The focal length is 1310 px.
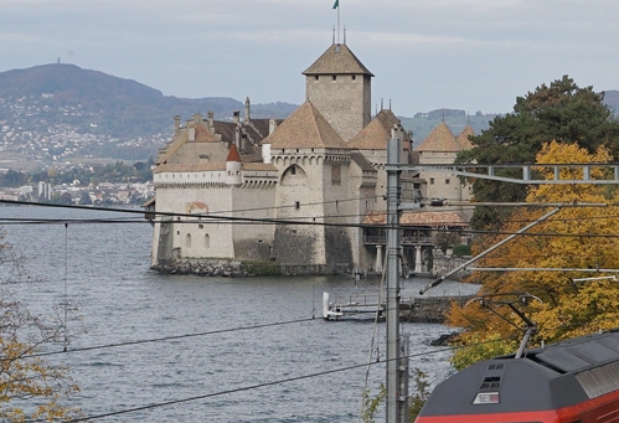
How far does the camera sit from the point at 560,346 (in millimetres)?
20393

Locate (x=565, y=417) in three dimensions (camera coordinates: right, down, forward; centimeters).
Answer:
(342, 275, 1723)

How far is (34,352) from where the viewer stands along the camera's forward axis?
23.3 meters

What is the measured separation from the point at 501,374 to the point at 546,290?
24.9m

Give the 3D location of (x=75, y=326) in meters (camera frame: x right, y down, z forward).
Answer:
(-13.88, 6.87, 77.93)

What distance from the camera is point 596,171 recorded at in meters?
56.9

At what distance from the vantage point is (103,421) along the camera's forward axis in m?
54.5

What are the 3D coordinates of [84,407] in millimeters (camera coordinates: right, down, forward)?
(-9579, 8382, 55840)

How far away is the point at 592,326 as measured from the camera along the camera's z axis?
4063cm

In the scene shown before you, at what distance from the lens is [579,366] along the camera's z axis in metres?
19.0

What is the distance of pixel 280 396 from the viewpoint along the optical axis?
64.4 meters

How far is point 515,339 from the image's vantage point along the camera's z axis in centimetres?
3951

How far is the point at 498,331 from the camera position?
43511 millimetres
